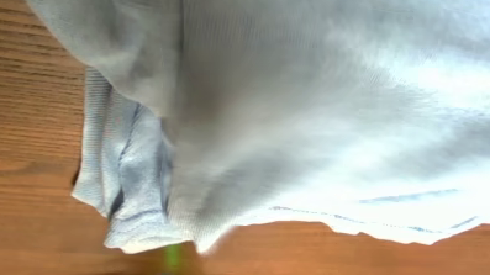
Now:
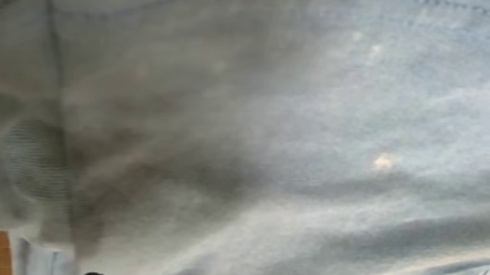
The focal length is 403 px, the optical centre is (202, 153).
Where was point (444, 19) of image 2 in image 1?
out of view
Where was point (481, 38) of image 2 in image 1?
out of view
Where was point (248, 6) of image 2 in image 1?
out of view
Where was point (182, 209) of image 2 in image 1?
[297, 57]
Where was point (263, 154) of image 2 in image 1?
out of view
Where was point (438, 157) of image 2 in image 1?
out of view
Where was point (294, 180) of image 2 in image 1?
[438, 35]
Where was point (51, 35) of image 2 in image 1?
out of view
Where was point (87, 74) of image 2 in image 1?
out of view
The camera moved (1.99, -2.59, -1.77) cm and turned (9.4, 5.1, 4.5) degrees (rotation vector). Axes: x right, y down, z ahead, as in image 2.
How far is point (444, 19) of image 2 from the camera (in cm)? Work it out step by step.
Match in image 1: out of view, so can't triangulate
Depth ≈ 10.0 cm
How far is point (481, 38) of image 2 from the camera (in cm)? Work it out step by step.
Match in image 1: out of view, so can't triangulate
Depth ≈ 10.6 cm
